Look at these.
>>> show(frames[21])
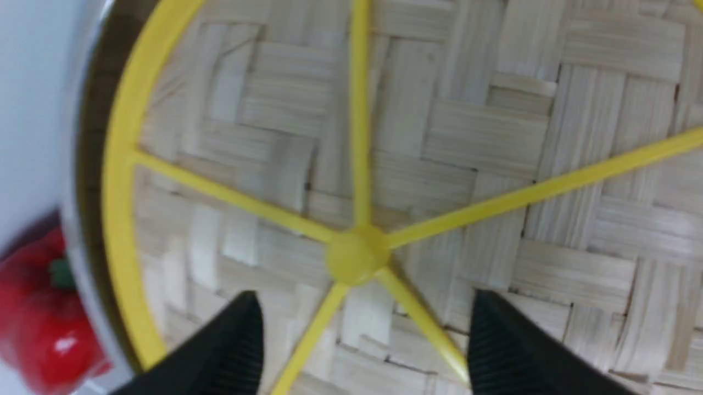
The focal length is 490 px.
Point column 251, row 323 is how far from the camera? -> The camera is 105 millimeters from point column 251, row 323.
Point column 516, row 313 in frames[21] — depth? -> Depth: 102 millimeters.
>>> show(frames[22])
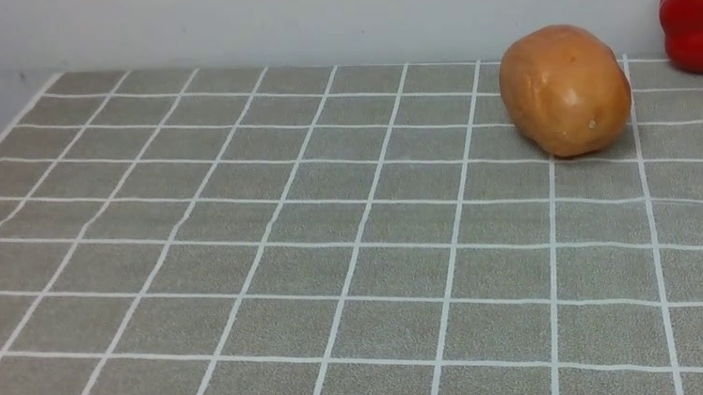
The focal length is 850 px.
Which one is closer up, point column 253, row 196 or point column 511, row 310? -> Should be point column 511, row 310.
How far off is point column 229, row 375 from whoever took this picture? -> 353 millimeters.
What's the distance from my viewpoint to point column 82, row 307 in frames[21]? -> Its depth is about 219 millimeters.
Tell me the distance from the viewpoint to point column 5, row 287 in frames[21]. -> Maybe 222 millimeters.
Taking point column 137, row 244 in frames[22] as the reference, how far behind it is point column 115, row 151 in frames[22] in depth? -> About 86 millimeters further away.
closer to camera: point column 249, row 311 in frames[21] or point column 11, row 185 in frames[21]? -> Looks like point column 249, row 311 in frames[21].
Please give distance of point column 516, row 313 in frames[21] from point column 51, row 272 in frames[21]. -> It comes to 211 millimeters.
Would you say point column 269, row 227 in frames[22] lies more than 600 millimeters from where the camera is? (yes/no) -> no
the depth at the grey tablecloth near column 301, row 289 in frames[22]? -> It's about 395 millimeters away.
